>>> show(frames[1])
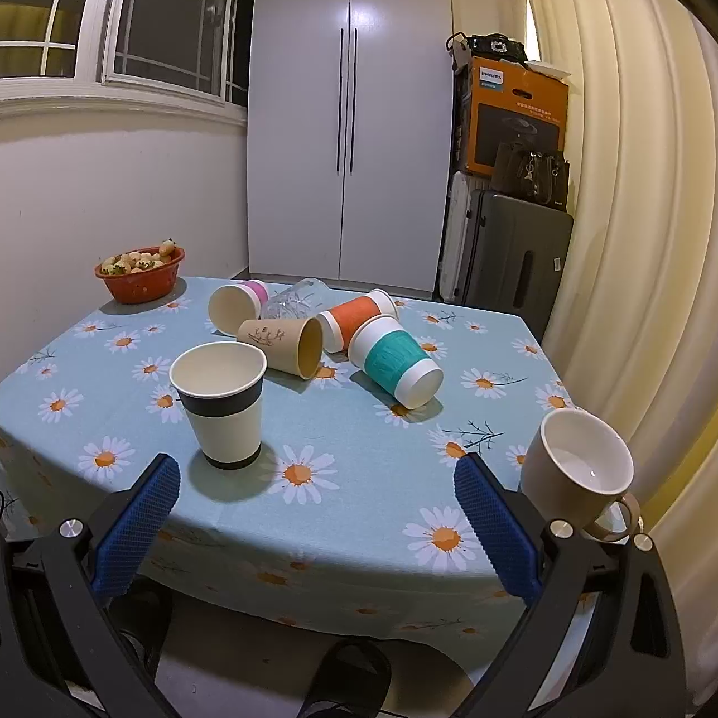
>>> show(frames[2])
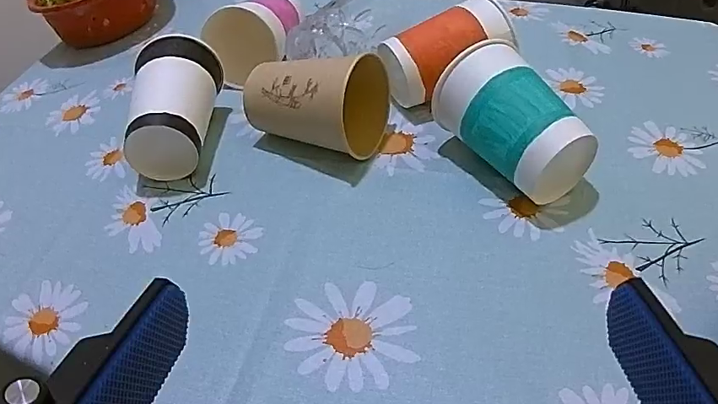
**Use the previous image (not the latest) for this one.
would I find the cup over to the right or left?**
left

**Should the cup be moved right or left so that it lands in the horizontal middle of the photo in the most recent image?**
left

